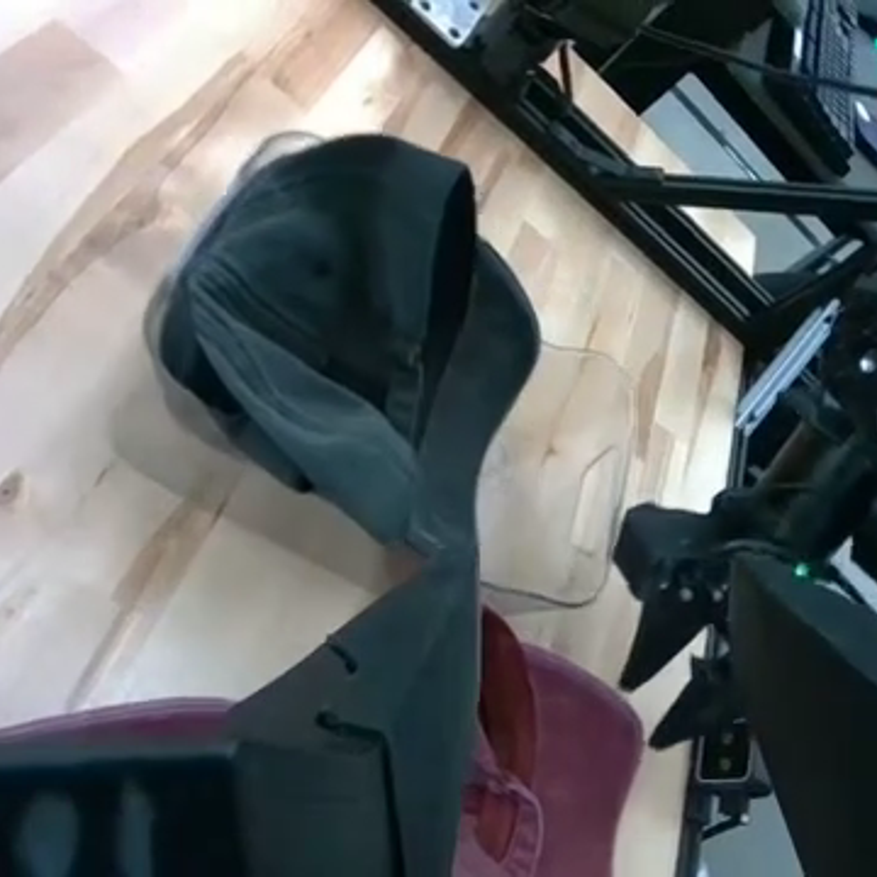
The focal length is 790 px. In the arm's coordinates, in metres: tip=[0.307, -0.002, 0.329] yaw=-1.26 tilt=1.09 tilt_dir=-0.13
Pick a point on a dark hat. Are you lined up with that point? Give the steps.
Dark hat: pixel (344, 320)
Spot straight below the gripper: (66, 828)
Error right in the image ~ 0.037 m
Error up in the image ~ 0.227 m
Image right, in the arm's axes = (cos(yaw), sin(yaw)) = (cos(-1.26), sin(-1.26)) = (0.306, -0.952)
Image up, in the arm's axes = (-sin(yaw), cos(yaw)) = (0.952, 0.306)
Move = error right * image right + error up * image up = 0.037 * (0.306, -0.952) + 0.227 * (0.952, 0.306) = (0.227, 0.034) m
New position = tip + move = (0.307, -0.002) + (0.227, 0.034) = (0.534, 0.032) m
Length of the move = sqrt(0.227**2 + 0.034**2) = 0.230 m
Lined up (within 0.02 m)? 0.230 >= 0.02, so no
